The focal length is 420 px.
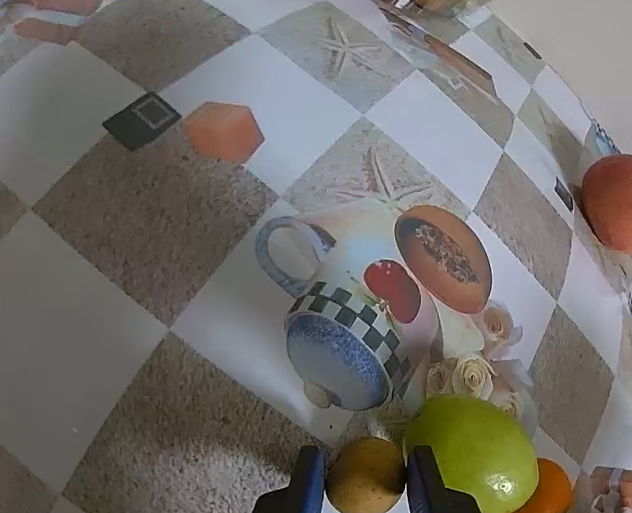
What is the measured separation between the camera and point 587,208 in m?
0.234

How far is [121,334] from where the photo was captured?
112 millimetres

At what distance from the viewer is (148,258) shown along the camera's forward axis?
12.4 centimetres

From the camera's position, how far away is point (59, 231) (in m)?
0.115

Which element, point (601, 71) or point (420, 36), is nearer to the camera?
point (420, 36)

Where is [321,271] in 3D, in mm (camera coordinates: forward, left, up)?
(145, -2, -5)

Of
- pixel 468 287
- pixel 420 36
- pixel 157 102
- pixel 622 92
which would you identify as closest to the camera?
pixel 157 102

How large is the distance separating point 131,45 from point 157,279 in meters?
0.107

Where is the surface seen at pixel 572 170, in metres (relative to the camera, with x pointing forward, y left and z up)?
(0.257, -0.181, 0.072)

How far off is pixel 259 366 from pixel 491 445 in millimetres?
76

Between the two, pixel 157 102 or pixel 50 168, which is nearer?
pixel 50 168

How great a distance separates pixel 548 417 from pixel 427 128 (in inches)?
5.95

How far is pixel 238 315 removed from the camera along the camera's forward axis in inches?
5.06

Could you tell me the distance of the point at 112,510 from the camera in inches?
3.59

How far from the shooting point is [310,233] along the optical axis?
0.486 ft

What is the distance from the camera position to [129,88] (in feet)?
0.465

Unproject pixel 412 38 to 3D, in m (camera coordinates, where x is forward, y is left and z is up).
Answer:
(0.225, -0.054, 0.137)

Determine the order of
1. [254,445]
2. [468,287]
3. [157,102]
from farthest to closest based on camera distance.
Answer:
[468,287], [157,102], [254,445]

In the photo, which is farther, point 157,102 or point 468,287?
point 468,287

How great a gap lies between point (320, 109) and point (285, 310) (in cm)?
8.9

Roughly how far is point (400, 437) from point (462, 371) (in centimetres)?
4.0

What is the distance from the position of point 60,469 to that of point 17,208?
83 mm

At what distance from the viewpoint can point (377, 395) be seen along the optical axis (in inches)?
5.37
